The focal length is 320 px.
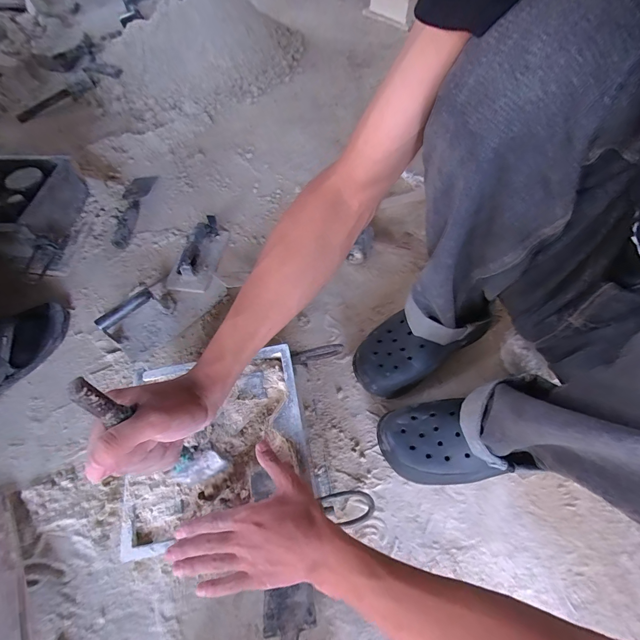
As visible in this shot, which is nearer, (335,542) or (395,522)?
(335,542)

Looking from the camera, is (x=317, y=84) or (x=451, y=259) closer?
(x=451, y=259)

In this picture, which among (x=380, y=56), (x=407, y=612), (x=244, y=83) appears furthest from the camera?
(x=380, y=56)

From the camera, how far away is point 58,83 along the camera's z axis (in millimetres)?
1054

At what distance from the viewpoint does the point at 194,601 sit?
0.45 meters

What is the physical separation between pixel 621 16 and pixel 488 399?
1.099ft

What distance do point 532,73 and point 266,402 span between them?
42.1 centimetres

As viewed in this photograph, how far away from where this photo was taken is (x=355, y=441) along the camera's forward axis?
53.7 cm

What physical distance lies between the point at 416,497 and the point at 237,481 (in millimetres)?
272

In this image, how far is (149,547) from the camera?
1.212ft

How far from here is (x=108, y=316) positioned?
57.4 centimetres

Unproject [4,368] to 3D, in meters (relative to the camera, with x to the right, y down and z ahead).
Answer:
(-0.561, 0.086, 0.576)

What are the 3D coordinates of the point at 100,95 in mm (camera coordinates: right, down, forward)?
(-683, -700, 1011)

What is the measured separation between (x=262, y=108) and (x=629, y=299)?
3.619 ft

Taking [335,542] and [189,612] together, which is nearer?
[335,542]

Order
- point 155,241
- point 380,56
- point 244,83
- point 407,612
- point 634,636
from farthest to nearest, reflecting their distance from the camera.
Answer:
point 380,56 > point 244,83 > point 155,241 > point 634,636 > point 407,612

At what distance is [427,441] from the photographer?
465 mm

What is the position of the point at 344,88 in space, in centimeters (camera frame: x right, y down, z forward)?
(8.6, -81.9, 114.7)

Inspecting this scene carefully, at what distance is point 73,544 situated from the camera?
485 mm

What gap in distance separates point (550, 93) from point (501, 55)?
0.04 m

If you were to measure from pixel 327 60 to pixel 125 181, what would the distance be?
0.92 meters

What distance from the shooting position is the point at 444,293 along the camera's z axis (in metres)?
0.37

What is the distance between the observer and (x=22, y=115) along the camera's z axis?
1.01m
